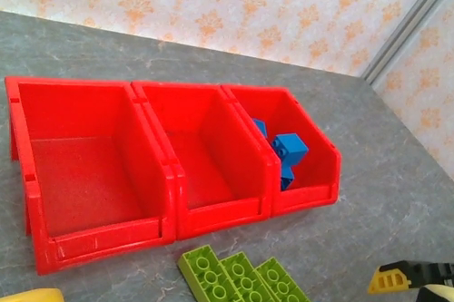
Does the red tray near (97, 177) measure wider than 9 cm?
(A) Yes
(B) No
A
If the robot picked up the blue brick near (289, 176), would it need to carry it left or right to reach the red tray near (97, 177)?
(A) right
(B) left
B
